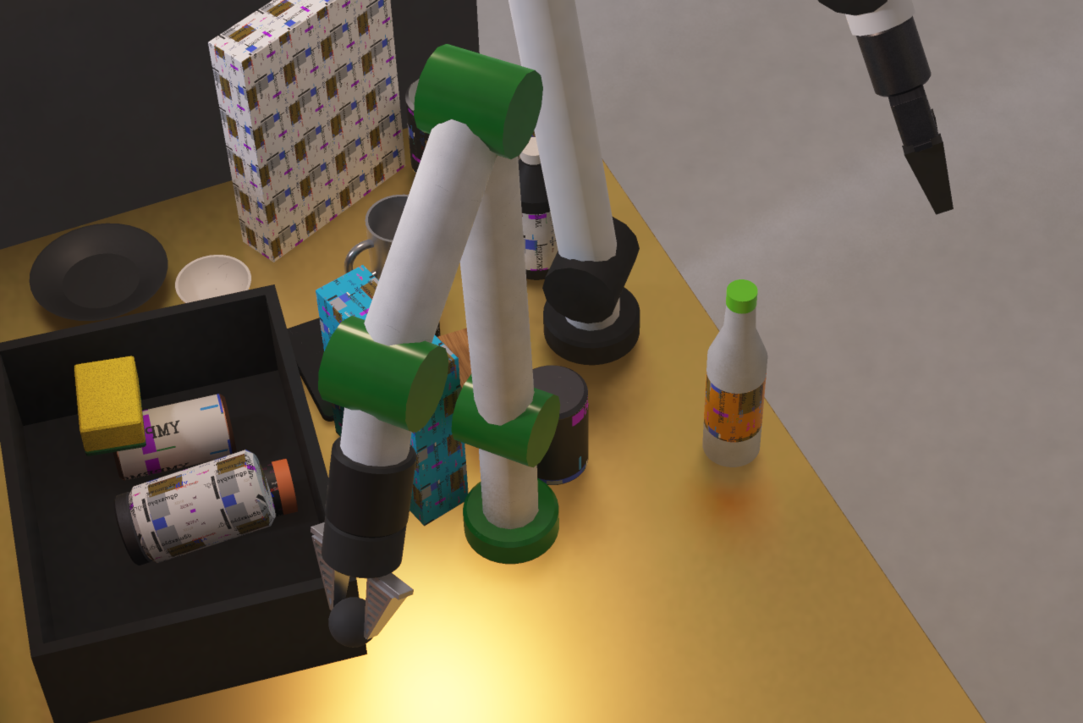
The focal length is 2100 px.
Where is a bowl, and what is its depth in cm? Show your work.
Location: (211, 278)
Edge pixels: (175, 284), (248, 268)
Apparent size = √((248 − 175)² + (284 − 268)²) = 75 px
Physical size ≈ 8.2 cm
Distance from the camera = focal length × physical size / apparent size = 2100 × 8.2 / 75 = 229.6 cm
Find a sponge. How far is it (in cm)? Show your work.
Location: (109, 405)
Edge pixels: (78, 409), (140, 402)
Apparent size = √((140 − 78)² + (409 − 402)²) = 62 px
Physical size ≈ 6.2 cm
Distance from the camera = focal length × physical size / apparent size = 2100 × 6.2 / 62 = 210.0 cm
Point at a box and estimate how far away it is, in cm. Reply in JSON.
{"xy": [307, 113], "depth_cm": 230.6}
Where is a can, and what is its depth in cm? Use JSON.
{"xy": [179, 438], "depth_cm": 214.3}
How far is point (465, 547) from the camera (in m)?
2.115
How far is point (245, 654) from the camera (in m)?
1.977
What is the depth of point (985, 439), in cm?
327.3
